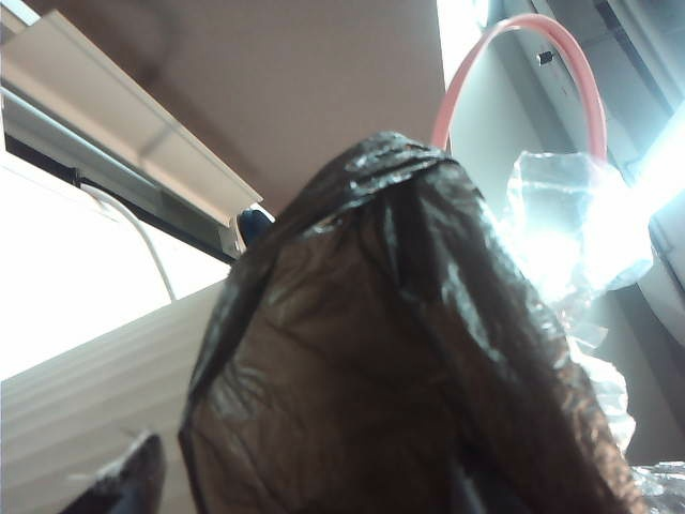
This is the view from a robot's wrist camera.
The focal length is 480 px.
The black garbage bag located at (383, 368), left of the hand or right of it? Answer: right
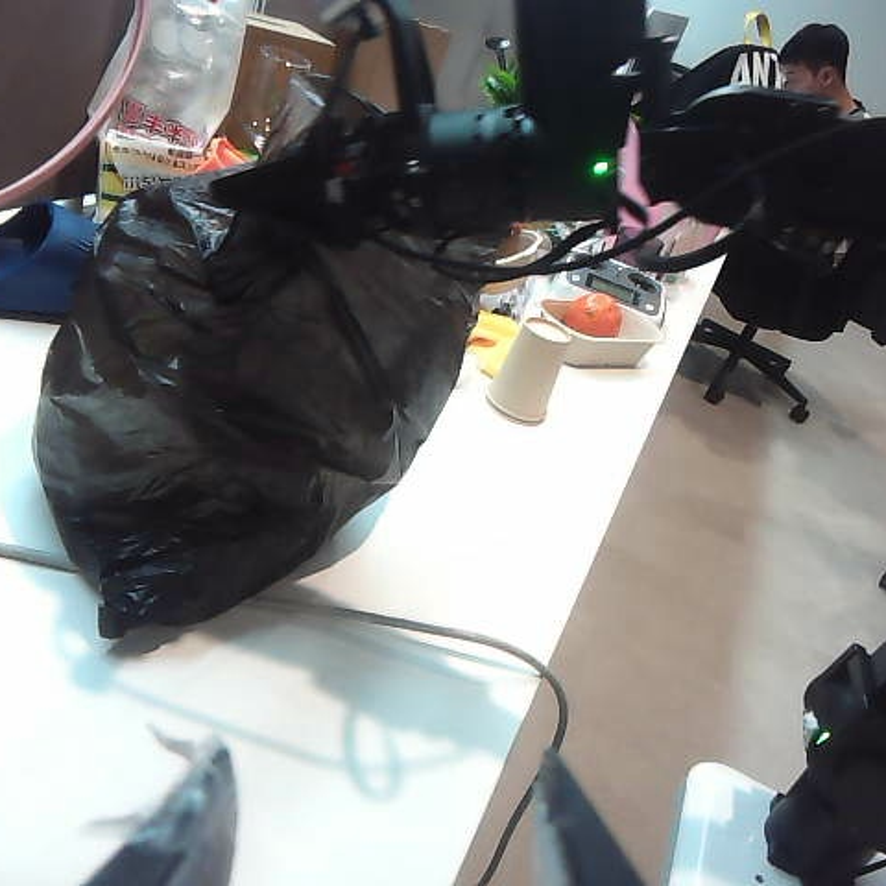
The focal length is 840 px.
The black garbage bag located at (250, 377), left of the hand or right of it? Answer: left
